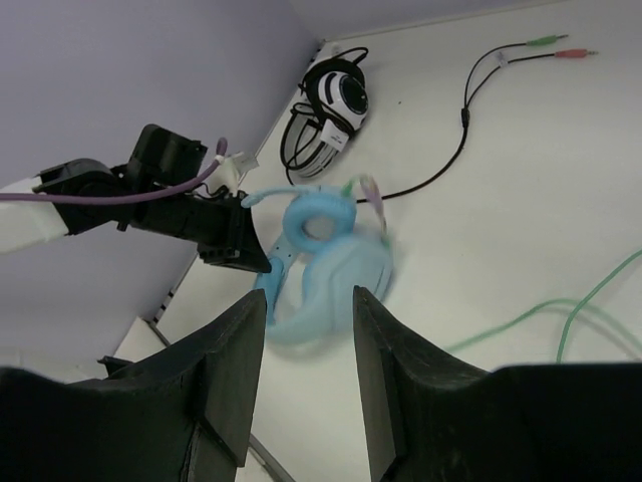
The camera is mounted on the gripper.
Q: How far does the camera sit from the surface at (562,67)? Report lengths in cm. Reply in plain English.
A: The surface at (562,67) sits about 47.5 cm away.
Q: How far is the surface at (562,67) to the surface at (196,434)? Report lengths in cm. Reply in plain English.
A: Estimated: 56.9 cm.
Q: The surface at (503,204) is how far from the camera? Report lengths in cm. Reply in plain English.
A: About 44.4 cm.
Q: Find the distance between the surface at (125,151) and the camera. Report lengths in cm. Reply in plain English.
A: It's about 72.6 cm away.
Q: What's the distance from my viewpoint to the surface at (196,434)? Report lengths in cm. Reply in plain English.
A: I'd say 6.8 cm.
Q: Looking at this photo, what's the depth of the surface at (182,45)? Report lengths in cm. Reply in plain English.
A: About 73.9 cm.
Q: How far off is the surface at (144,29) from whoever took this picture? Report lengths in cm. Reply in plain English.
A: Approximately 69.4 cm.
